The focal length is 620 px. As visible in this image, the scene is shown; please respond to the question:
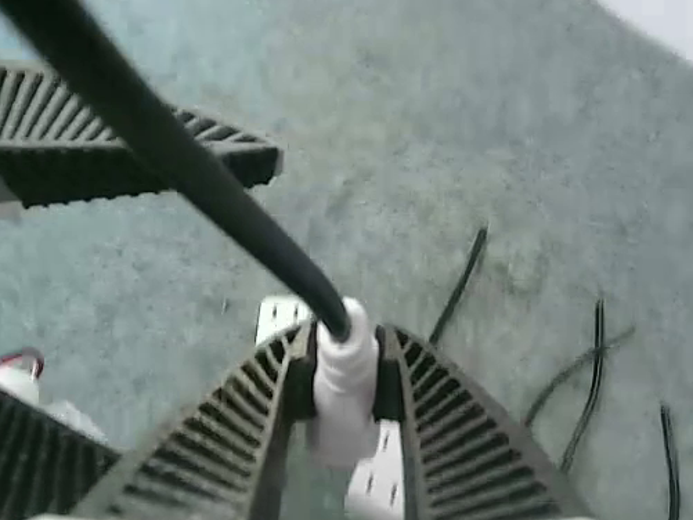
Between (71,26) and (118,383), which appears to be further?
(118,383)

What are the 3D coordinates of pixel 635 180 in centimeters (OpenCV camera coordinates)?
(20.8, -5.7, 43.5)

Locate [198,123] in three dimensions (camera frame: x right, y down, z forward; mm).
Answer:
(-31, -29, 134)

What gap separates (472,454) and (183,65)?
0.494 meters

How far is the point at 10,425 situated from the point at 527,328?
1.027 feet

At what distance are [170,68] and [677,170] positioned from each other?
0.404 m

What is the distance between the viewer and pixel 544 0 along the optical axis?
1.810 ft

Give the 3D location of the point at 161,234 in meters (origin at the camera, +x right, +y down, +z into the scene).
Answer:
(-0.122, -0.017, 0.422)

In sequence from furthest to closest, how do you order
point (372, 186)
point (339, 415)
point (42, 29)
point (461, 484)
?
point (372, 186) > point (339, 415) > point (461, 484) > point (42, 29)

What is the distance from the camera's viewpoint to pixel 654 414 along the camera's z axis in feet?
1.115

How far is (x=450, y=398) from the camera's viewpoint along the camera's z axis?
103 millimetres

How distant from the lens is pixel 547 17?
0.548 meters

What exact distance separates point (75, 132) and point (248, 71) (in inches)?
16.24

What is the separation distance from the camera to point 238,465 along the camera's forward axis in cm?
8.8

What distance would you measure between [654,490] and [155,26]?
51.5cm

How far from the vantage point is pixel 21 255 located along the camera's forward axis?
0.417 meters

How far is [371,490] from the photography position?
305 mm

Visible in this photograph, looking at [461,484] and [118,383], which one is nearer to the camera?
[461,484]

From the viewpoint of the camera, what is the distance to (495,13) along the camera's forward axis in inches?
21.81

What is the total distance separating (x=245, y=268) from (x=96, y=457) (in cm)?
29.7

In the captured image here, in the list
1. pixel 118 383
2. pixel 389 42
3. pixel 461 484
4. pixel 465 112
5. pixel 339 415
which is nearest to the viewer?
pixel 461 484

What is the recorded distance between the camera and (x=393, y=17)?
0.553 m
